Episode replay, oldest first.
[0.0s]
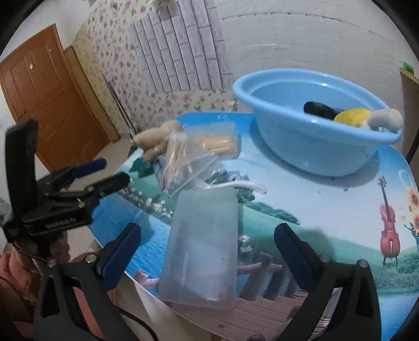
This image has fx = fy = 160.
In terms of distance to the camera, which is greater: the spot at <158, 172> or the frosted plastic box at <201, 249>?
spot at <158, 172>
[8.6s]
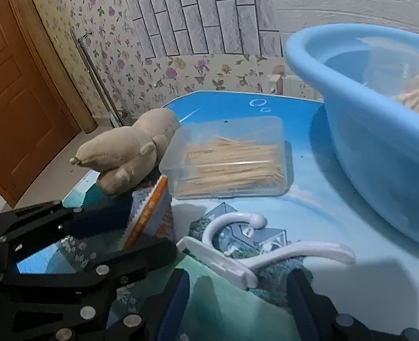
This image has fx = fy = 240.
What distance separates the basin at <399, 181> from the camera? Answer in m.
0.085
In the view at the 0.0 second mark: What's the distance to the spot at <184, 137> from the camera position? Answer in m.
0.197
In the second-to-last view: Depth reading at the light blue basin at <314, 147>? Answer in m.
0.132
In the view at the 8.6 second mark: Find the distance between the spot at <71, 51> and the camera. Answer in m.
1.330
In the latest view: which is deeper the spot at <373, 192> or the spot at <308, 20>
spot at <308, 20>
